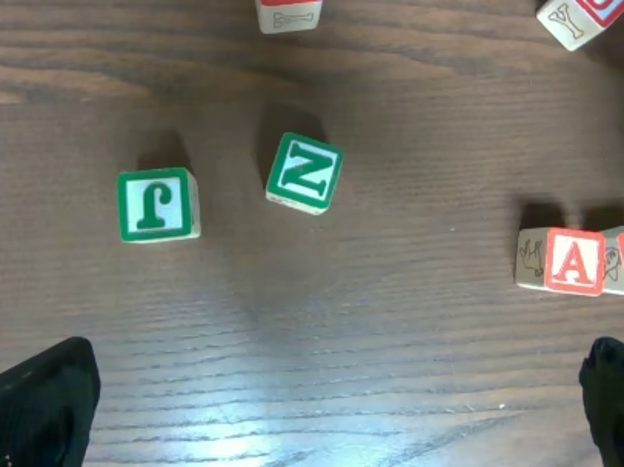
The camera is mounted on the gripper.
Q: Please work out how wide the green cube at [303, 182] is. Measure in mm. No need to be exact. Tell me briefly.
A: The breadth of the green cube at [303, 182] is about 29 mm.
Q: Camera distance of the green cube at [303, 182], in mm? No need to be exact. Tell me briefly.
A: The z-distance from the camera to the green cube at [303, 182] is 223 mm.
